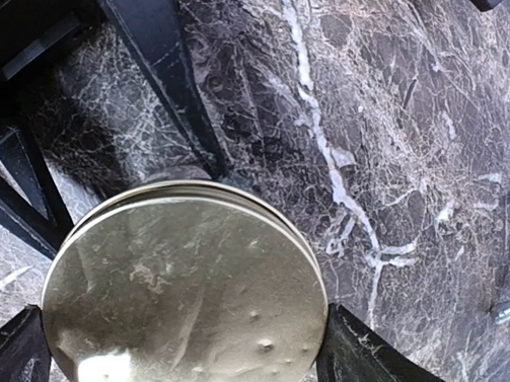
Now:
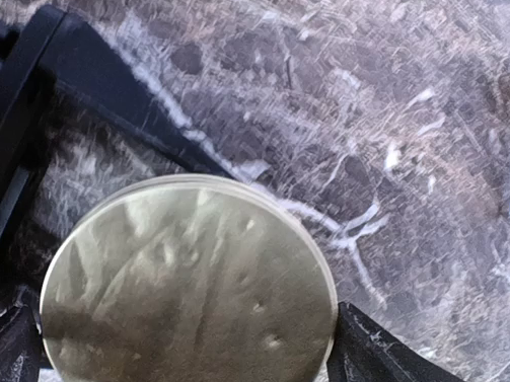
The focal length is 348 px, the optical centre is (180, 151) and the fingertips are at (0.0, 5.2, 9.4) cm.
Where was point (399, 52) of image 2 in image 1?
[495, 130]
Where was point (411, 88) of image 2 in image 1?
[487, 165]
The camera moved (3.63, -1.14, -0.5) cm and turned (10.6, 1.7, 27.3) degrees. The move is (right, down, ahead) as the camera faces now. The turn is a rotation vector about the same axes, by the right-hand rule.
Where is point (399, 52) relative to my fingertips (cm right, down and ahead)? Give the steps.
In image 1: (495, 130)
Lens distortion: too large to triangulate
Depth ≈ 16.1 cm
Right of the camera ≈ 12.1 cm
Down from the camera ≈ -5.5 cm
Offset = (right, down, depth) - fingertips = (12.1, -5.5, 16.1) - (0.0, 5.2, 9.4) = (12.1, -10.7, 6.7) cm
Between the fingers? no
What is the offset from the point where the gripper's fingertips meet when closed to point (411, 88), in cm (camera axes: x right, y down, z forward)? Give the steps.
In image 1: (487, 165)
Lens distortion: too large to triangulate
Depth ≈ 15.9 cm
Right of the camera ≈ 12.5 cm
Down from the camera ≈ -3.4 cm
Offset = (right, down, depth) - fingertips = (12.5, -3.4, 15.9) - (0.0, 5.2, 9.4) = (12.5, -8.6, 6.5) cm
Between the fingers? no
